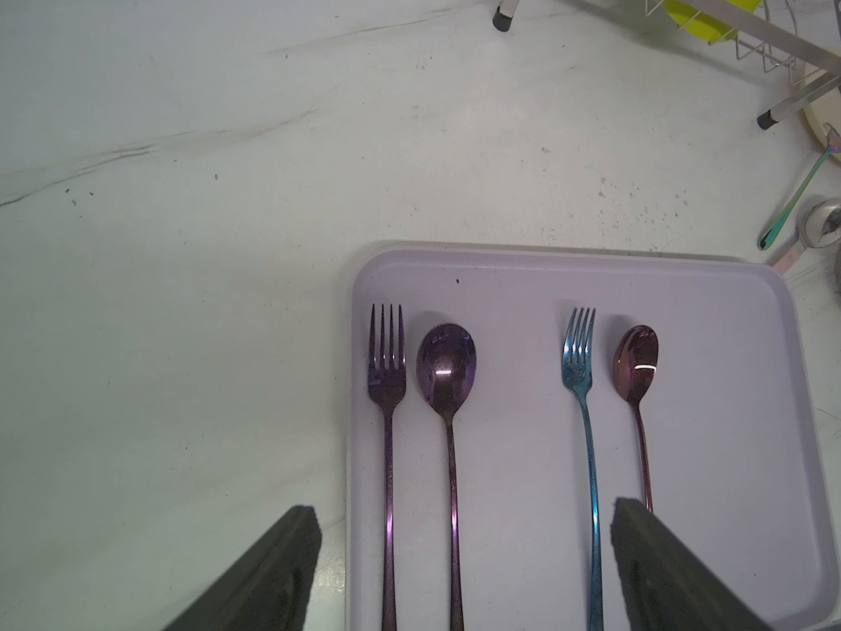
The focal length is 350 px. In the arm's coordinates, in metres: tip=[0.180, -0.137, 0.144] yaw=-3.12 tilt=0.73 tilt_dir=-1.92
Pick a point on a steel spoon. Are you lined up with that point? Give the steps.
Steel spoon: at (635, 364)
Going straight down, the gripper lands at: (376, 445)
Gap right in the image ≈ 0.184 m
Gap up in the image ≈ 0.047 m
Image right, in the arm's axes = (cos(yaw), sin(yaw)) = (cos(-3.12), sin(-3.12)) = (-1.000, -0.022)
Image up, in the arm's axes = (-sin(yaw), cos(yaw)) = (0.022, -1.000)
Move = gap right · image right + gap up · image up = 0.184 · (-1.000, -0.022) + 0.047 · (0.022, -1.000) = (-0.183, -0.051) m
Target = tip + move = (0.180, -0.137) + (-0.183, -0.051) = (-0.003, -0.188) m
Distance to move = √((-0.183)² + (-0.051)²) = 0.190 m
Lined up (within 0.02 m)? 0.190 ≥ 0.02, so no
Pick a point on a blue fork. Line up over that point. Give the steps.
Blue fork: at (575, 364)
Going straight down, the gripper lands at: (376, 445)
Gap right in the image ≈ 0.143 m
Gap up in the image ≈ 0.047 m
Image right, in the arm's axes = (cos(yaw), sin(yaw)) = (cos(-3.12), sin(-3.12)) = (-1.000, -0.022)
Image up, in the arm's axes = (-sin(yaw), cos(yaw)) = (0.022, -1.000)
Move = gap right · image right + gap up · image up = 0.143 · (-1.000, -0.022) + 0.047 · (0.022, -1.000) = (-0.142, -0.050) m
Target = tip + move = (0.180, -0.137) + (-0.142, -0.050) = (0.038, -0.187) m
Distance to move = √((-0.142)² + (-0.050)²) = 0.151 m
Lined up before moving (within 0.02 m)? 0.151 ≥ 0.02, so no
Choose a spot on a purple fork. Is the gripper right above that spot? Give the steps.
Purple fork: at (386, 366)
Going straight down, the gripper lands at: (376, 445)
Gap right in the image ≈ 0.005 m
Gap up in the image ≈ 0.044 m
Image right, in the arm's axes = (cos(yaw), sin(yaw)) = (cos(-3.12), sin(-3.12)) = (-1.000, -0.022)
Image up, in the arm's axes = (-sin(yaw), cos(yaw)) = (0.022, -1.000)
Move = gap right · image right + gap up · image up = 0.005 · (-1.000, -0.022) + 0.044 · (0.022, -1.000) = (-0.004, -0.044) m
Target = tip + move = (0.180, -0.137) + (-0.004, -0.044) = (0.176, -0.181) m
Distance to move = √((-0.004)² + (-0.044)²) = 0.044 m
Lined up (within 0.02 m)? 0.044 ≥ 0.02, so no
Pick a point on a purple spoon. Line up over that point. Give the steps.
Purple spoon: at (445, 358)
Going straight down, the gripper lands at: (376, 445)
Gap right in the image ≈ 0.040 m
Gap up in the image ≈ 0.049 m
Image right, in the arm's axes = (cos(yaw), sin(yaw)) = (cos(-3.12), sin(-3.12)) = (-1.000, -0.022)
Image up, in the arm's axes = (-sin(yaw), cos(yaw)) = (0.022, -1.000)
Move = gap right · image right + gap up · image up = 0.040 · (-1.000, -0.022) + 0.049 · (0.022, -1.000) = (-0.039, -0.050) m
Target = tip + move = (0.180, -0.137) + (-0.039, -0.050) = (0.141, -0.187) m
Distance to move = √((-0.039)² + (-0.050)²) = 0.063 m
Lined up before moving (within 0.02 m)? 0.063 ≥ 0.02, so no
